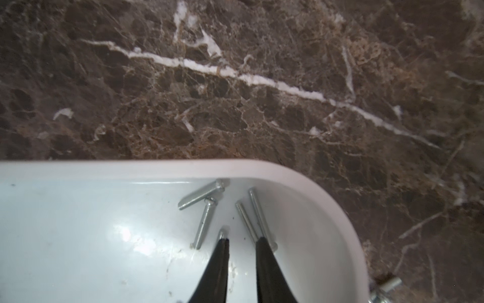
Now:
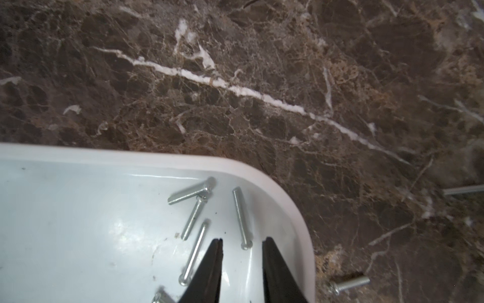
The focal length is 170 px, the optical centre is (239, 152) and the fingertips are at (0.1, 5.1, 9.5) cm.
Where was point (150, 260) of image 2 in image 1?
[164, 274]
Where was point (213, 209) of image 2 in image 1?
[229, 214]
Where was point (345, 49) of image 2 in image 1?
[366, 24]
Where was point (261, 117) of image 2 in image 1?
[276, 108]
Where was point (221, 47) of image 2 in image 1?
[227, 31]
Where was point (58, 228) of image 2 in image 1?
[59, 248]
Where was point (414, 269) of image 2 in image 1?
[447, 260]
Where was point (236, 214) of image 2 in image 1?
[255, 216]
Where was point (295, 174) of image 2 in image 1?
[316, 168]
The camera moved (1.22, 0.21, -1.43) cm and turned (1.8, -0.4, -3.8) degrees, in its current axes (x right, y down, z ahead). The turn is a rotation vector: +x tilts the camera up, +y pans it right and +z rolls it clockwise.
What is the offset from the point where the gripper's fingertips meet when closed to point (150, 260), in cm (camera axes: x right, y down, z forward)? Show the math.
Match in image 1: (164, 274)
Lens distortion: small
With the camera's turn undone = (164, 274) rotated by (-1.8, 0.4, 3.8) degrees = (155, 276)
Parallax in y = 276 - 260 = 16 px
Pixels from centre = 276 - 152 = 124 px
Depth = (focal length × move down - pixels from centre × move ahead) / parallax = (170 × 0.21 - 124 × (-1.43)) / 16 = (35.7 - (-177.32)) / 16 = 213.02 / 16 = 13.3 cm
Right of the camera ≈ -7.0 cm
Down from the camera ≈ 7.9 cm
From the fingertips = (right, down, depth) - fingertips = (-7.0, 7.9, 13.3) - (0.1, 5.1, 9.5) = (-7.1, 2.8, 3.8) cm
Between the fingers? no
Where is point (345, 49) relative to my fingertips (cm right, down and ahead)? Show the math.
Match in image 1: (366, 24)
Lens distortion: small
With the camera's turn undone = (366, 24) rotated by (-1.8, 0.4, 3.8) degrees = (373, 40)
Parallax in x = 373 - 345 = 28 px
Pixels from centre = 373 - 239 = 134 px
Depth = (focal length × move right - pixels from centre × move ahead) / parallax = (170 × 1.22 - 134 × (-1.43)) / 28 = (207.4 - (-191.62)) / 28 = 399.02 / 28 = 14.3 cm
Right of the camera ≈ 9.0 cm
Down from the camera ≈ -8.1 cm
From the fingertips = (right, down, depth) - fingertips = (9.0, -8.1, 14.3) - (0.1, 5.1, 9.5) = (8.9, -13.2, 4.8) cm
Between the fingers? no
